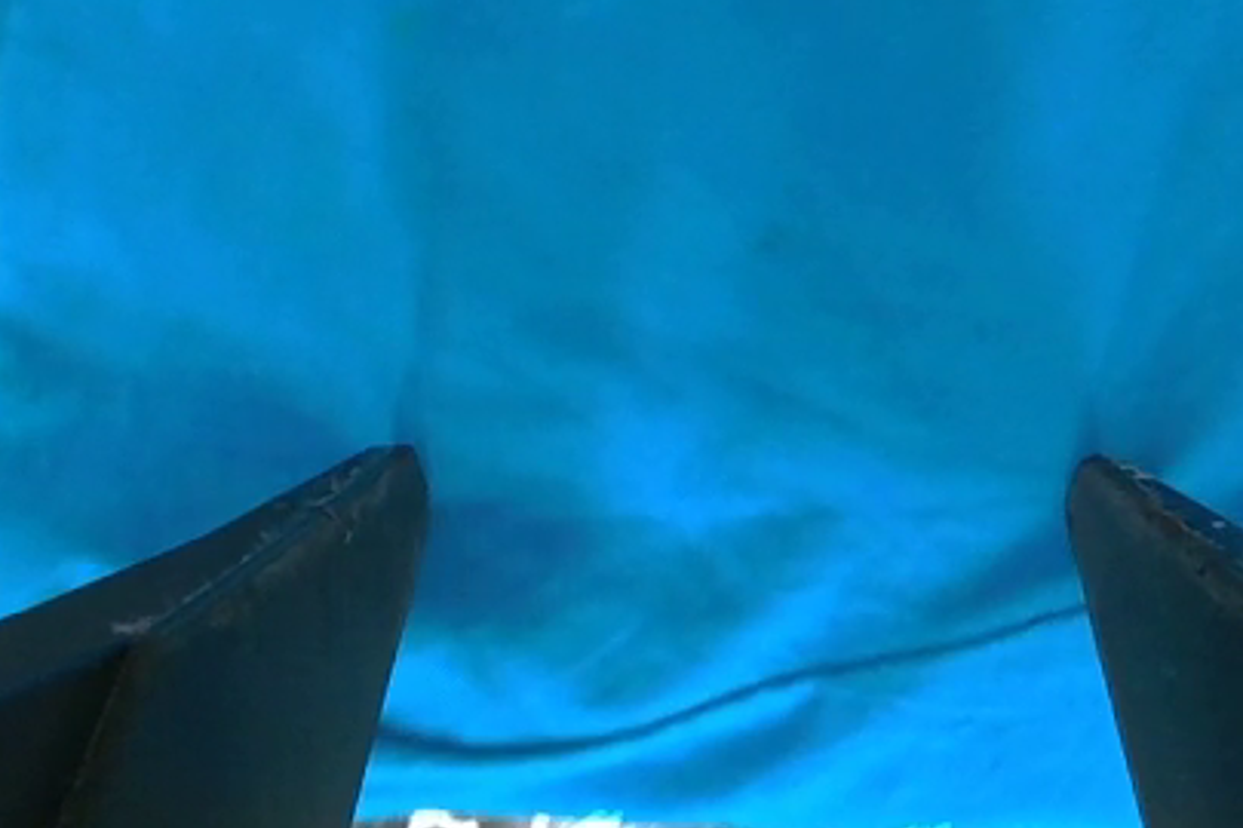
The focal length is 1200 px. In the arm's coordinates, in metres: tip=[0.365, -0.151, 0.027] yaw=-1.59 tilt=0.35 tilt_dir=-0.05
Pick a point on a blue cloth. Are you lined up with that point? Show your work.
Blue cloth: pixel (768, 72)
Going straight down, the gripper lands at: (747, 469)
Gap right in the image ≈ 0.002 m
Gap up in the image ≈ 0.051 m
Image right, in the arm's axes = (cos(yaw), sin(yaw)) = (cos(-1.59), sin(-1.59)) = (-0.019, -1.000)
Image up, in the arm's axes = (-sin(yaw), cos(yaw)) = (1.000, -0.019)
Move = gap right * image right + gap up * image up = 0.002 * (-0.019, -1.000) + 0.051 * (1.000, -0.019) = (0.051, -0.003) m
Goal = tip + move = (0.365, -0.151) + (0.051, -0.003) = (0.416, -0.154) m
Distance to move = sqrt(0.051^2 + (-0.003)^2) = 0.051 m
Lined up (within 0.02 m)? 0.051 >= 0.02, so no
